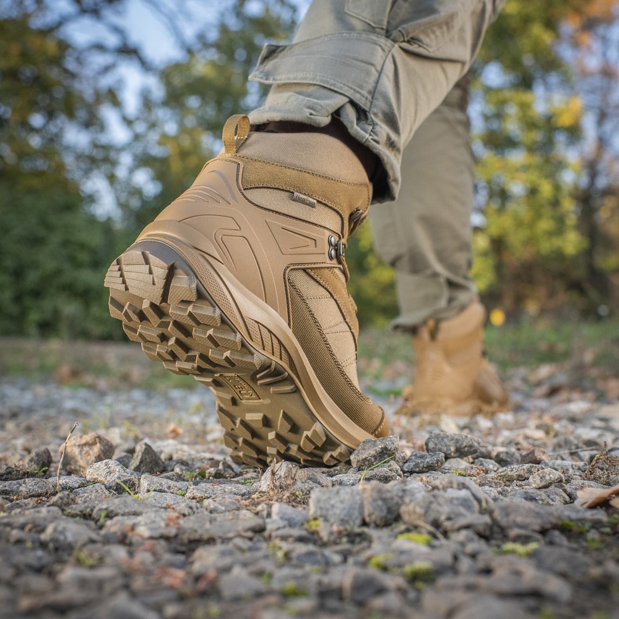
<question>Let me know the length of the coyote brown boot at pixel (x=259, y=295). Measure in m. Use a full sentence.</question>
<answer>The longest side of the coyote brown boot at pixel (x=259, y=295) is approximately 0.289 m.</answer>
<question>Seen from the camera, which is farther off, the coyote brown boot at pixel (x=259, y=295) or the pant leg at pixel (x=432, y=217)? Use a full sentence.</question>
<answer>For the coyote brown boot at pixel (x=259, y=295) versus the pant leg at pixel (x=432, y=217), the deeper object is the pant leg.</answer>
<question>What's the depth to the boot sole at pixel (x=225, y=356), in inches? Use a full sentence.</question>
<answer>The boot sole at pixel (x=225, y=356) is at a depth of 28.7 in.</answer>
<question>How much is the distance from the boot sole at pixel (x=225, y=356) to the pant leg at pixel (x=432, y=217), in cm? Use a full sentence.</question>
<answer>In the real scene, the boot sole at pixel (x=225, y=356) and the pant leg at pixel (x=432, y=217) are separated by 49.9 cm, point to point.</answer>
